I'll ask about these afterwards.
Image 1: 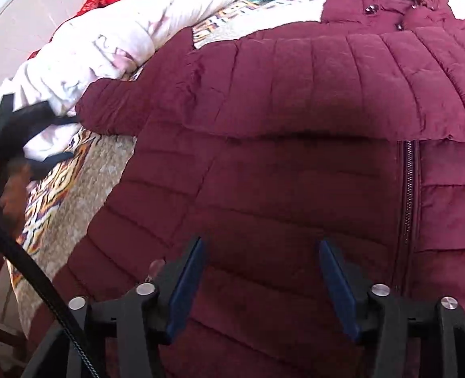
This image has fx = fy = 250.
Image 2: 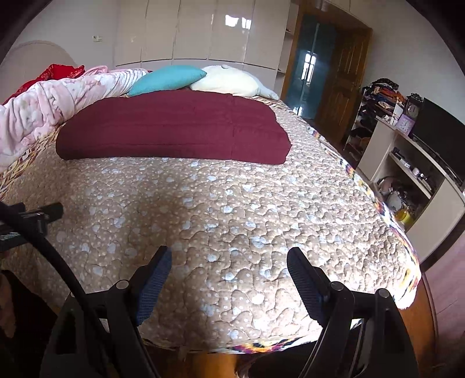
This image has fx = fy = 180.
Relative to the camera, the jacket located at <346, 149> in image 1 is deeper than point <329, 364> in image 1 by 6.7 cm.
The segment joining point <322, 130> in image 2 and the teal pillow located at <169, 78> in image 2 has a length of 270.9 cm.
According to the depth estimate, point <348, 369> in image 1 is 8.7 cm from the camera.
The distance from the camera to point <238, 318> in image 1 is 12.9 cm.
